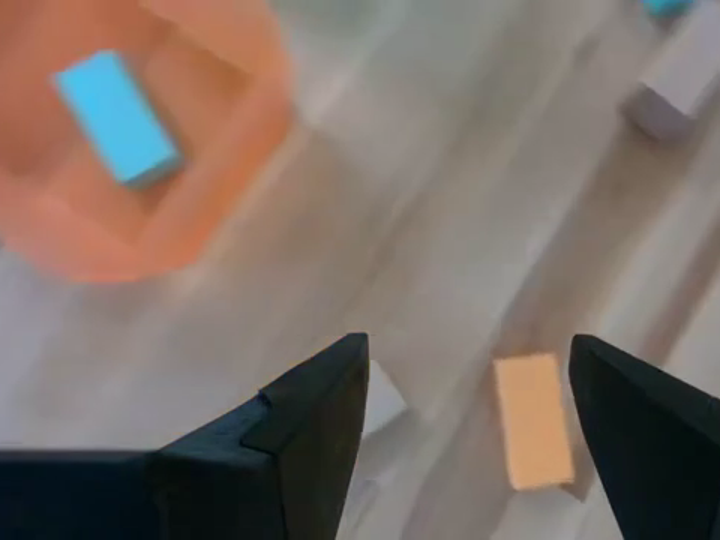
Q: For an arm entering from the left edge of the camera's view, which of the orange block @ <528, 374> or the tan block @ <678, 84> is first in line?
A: the orange block
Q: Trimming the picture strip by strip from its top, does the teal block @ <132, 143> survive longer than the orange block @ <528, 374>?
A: no
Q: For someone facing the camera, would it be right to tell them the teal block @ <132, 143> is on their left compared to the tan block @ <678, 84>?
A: no
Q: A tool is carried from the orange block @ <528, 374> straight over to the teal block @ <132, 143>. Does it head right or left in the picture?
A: left
